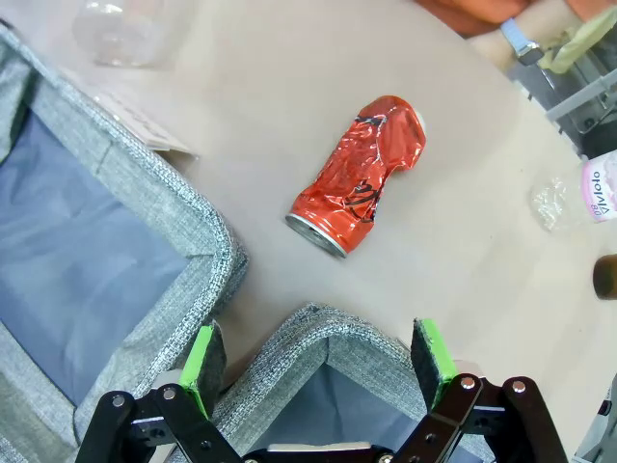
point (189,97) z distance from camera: 10.5 inches
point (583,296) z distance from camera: 11.8 inches
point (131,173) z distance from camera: 8.6 inches
